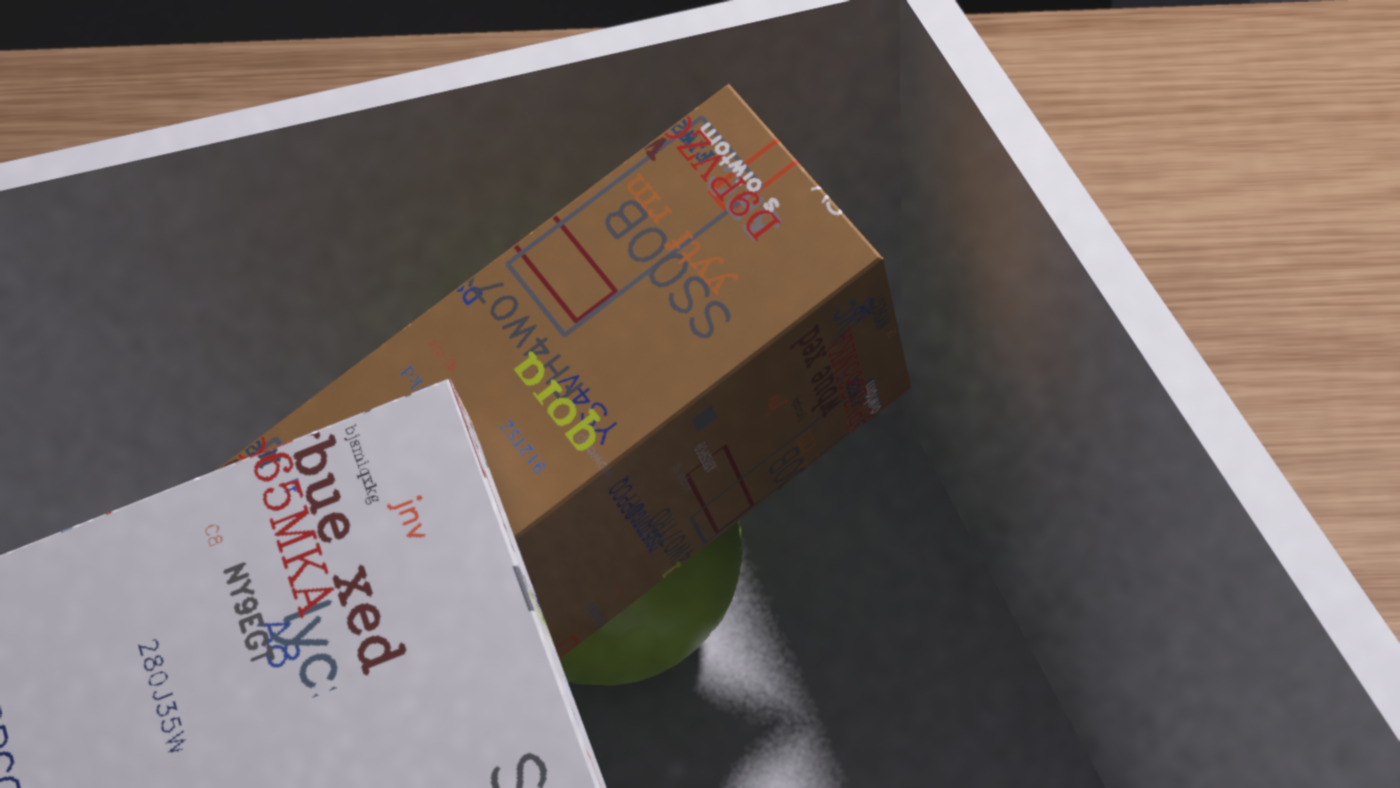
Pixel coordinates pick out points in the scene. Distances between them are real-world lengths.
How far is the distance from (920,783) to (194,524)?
0.792 feet

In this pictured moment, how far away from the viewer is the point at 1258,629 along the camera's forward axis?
1.781 feet

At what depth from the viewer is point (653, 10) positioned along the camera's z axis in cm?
217.9

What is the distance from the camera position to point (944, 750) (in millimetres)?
699

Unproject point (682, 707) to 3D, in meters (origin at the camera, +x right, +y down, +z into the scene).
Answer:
(-0.005, 0.094, 0.717)

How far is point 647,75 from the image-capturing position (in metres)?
0.685

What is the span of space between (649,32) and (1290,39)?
1.202 ft

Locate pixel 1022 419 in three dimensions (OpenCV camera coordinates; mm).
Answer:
(91, 7, 677)

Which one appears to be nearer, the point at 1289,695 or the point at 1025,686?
the point at 1289,695

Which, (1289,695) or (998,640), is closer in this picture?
(1289,695)

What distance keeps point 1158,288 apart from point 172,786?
0.441 metres

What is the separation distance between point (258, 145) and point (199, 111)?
12.27 inches

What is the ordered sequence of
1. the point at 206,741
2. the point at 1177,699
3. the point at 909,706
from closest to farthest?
the point at 206,741 < the point at 1177,699 < the point at 909,706

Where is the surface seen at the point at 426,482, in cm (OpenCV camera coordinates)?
(-6.3, 2.0, 54.9)

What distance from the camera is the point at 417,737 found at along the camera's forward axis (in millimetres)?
523

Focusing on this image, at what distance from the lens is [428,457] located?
552 millimetres

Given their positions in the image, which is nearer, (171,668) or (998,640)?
(171,668)

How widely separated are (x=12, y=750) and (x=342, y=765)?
7.6cm

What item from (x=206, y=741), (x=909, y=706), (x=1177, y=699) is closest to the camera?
(x=206, y=741)

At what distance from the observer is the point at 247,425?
0.726m

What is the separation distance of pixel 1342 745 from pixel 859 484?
28.5cm

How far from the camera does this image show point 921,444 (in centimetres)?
79.1

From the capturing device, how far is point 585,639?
680mm
